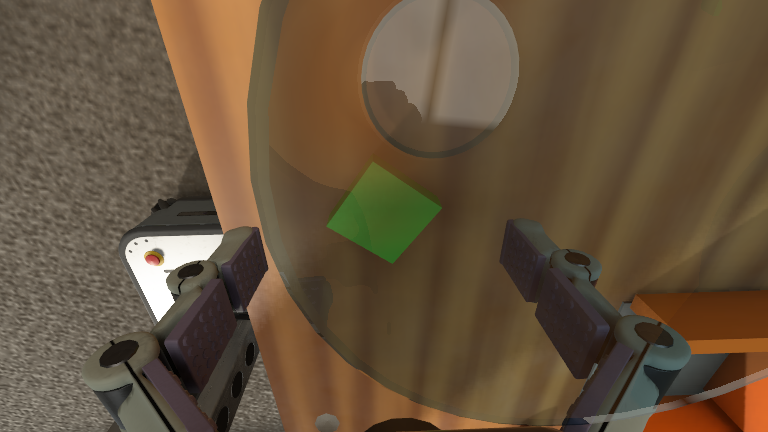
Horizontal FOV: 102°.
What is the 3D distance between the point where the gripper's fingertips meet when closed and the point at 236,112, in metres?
0.10

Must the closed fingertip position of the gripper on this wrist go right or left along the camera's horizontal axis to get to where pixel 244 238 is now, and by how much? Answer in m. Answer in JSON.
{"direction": "left", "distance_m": 0.055}

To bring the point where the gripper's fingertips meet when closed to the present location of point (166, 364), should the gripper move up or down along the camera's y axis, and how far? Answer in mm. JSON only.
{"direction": "down", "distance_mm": 27}

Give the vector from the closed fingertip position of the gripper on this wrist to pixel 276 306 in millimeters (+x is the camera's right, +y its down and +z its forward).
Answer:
(-73, 49, 73)

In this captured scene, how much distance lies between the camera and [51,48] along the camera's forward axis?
783 mm

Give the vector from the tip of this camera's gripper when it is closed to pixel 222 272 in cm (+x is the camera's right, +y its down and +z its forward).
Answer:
(-5.7, 0.8, -3.0)

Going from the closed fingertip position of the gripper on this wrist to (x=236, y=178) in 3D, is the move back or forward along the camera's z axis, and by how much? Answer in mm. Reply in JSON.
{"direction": "forward", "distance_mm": 28}

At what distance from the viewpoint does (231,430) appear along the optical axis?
161.4 centimetres

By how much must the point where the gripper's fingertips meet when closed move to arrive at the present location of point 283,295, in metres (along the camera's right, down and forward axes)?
(-0.067, 0.041, 0.068)

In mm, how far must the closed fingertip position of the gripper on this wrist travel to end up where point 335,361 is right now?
147

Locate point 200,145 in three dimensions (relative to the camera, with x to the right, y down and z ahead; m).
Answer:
(-0.093, -0.036, 0.159)

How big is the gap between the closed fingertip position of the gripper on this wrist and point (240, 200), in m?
0.09

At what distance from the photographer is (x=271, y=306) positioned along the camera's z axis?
0.21 m

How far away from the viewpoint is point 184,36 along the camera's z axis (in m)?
0.14

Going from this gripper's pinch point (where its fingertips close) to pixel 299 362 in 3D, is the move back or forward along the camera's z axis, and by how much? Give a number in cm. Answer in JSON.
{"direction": "forward", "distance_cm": 10.1}

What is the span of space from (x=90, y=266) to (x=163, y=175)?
1.636 ft

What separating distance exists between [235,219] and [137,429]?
0.407 ft

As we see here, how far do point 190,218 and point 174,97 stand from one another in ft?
1.11

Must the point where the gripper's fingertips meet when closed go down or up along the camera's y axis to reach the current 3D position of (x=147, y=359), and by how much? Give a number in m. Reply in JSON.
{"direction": "down", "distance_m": 0.023}

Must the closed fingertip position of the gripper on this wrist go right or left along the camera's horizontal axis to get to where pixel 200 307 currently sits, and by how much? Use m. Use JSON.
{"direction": "left", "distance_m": 0.054}
